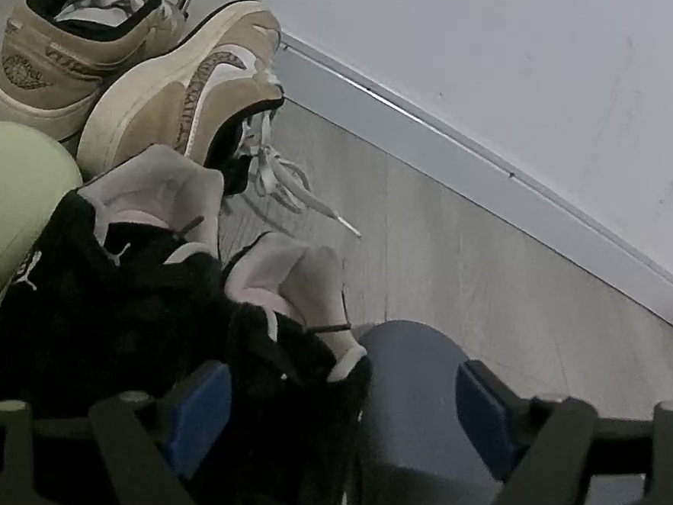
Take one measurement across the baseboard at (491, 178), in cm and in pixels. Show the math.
Physical span ≈ 5.7 cm
Opposite edges: (477, 204), (503, 160)
Span in pixels = √((503 - 477)² + (204 - 160)²) = 51 px
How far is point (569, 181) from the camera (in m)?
0.617
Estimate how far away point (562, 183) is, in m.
0.619
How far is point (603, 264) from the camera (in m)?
0.670
